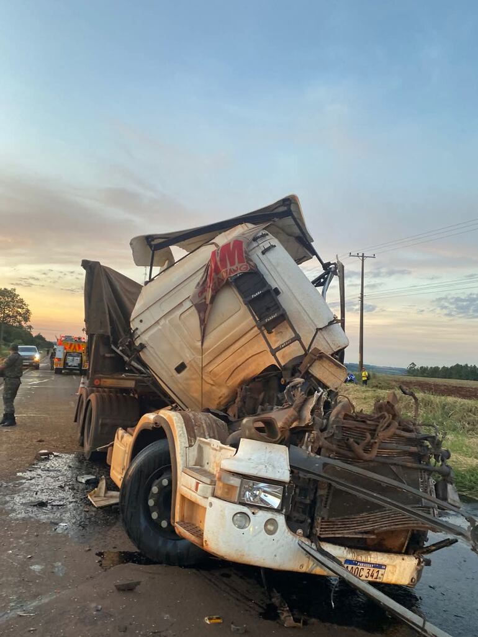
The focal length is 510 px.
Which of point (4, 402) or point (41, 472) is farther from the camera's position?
point (4, 402)

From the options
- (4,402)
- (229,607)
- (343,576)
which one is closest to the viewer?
(343,576)

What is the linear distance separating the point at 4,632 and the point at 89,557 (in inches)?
49.8

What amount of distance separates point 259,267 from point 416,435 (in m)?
2.75

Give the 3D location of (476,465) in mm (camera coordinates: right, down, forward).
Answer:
(4039, 2503, 8711)

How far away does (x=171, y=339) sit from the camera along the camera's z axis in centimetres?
612

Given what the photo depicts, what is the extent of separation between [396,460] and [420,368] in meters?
67.8

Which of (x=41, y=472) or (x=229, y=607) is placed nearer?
(x=229, y=607)

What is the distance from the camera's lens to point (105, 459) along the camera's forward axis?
806 centimetres

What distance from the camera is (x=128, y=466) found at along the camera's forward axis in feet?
15.6

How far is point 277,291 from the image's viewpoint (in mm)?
5664

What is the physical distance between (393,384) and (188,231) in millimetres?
25457

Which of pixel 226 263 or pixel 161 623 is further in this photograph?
pixel 226 263

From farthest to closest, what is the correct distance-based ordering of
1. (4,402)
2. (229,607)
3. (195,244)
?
1. (4,402)
2. (195,244)
3. (229,607)

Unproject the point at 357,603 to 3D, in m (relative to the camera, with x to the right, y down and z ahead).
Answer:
(0.89, 2.13, 3.82)

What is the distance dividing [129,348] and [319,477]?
13.1 feet

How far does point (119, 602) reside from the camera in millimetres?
3369

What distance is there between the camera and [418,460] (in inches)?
139

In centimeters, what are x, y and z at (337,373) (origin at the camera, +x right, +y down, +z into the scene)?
(107, 60, 557)

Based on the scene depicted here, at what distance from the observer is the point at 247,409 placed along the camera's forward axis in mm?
5543

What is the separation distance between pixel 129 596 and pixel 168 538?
0.70 metres

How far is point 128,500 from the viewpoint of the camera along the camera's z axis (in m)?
4.21

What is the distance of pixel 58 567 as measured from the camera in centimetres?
391
